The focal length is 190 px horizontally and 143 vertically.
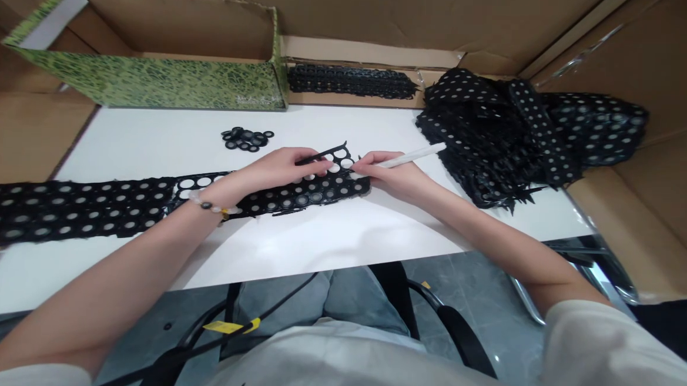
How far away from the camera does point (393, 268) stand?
0.559m

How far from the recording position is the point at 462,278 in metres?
1.012

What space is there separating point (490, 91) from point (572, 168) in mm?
251

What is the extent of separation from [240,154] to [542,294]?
19.98 inches

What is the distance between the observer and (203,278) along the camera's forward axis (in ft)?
0.809

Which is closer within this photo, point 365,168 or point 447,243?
point 365,168

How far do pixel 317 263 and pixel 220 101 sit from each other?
39.7 cm

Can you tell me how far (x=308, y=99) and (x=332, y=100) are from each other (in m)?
0.051

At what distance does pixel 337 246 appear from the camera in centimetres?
27.5

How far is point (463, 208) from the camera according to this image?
0.805 ft

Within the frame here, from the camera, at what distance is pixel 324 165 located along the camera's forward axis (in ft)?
0.850

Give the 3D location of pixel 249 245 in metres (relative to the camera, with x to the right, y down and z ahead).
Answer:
(-0.126, 0.093, 0.264)

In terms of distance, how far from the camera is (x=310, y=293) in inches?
13.74

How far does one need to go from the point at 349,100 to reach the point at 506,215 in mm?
436

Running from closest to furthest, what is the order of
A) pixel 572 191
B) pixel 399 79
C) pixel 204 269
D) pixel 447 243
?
pixel 204 269, pixel 447 243, pixel 572 191, pixel 399 79

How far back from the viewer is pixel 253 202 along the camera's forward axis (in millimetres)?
287

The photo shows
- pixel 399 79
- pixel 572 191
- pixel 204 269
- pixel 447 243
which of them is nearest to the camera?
pixel 204 269

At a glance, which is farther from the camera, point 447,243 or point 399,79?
point 399,79

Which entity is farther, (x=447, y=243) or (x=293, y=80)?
(x=293, y=80)

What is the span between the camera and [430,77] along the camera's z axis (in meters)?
0.479

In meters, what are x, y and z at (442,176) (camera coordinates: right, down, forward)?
(0.188, -0.042, 0.352)

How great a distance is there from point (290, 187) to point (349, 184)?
0.312ft

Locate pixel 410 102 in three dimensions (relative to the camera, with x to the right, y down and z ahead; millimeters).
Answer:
(156, -280, 425)
